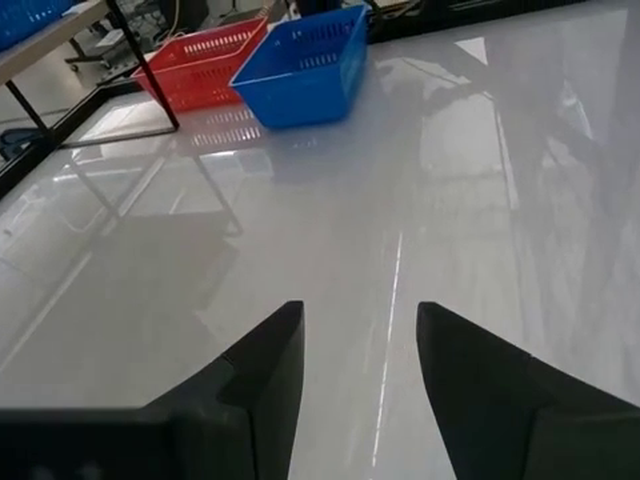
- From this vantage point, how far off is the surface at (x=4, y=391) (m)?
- Roughly 0.285 meters.
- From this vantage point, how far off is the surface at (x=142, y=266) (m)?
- Roughly 0.340 meters.
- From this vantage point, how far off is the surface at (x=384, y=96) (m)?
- Roughly 0.424 meters.
